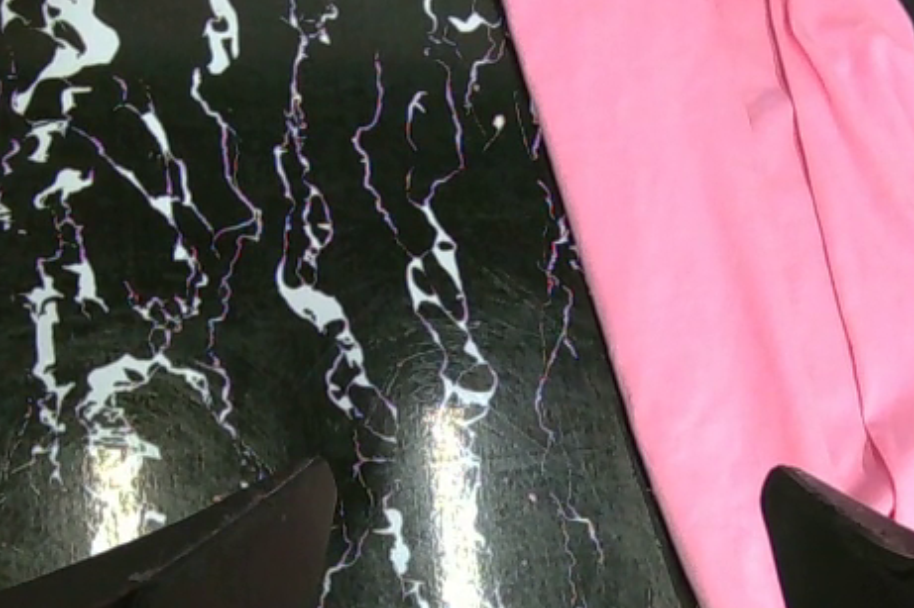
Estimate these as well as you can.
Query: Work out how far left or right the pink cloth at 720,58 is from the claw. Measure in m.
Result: That's 0.08 metres to the right.
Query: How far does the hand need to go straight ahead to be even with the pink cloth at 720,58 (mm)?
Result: That'd be 308 millimetres.
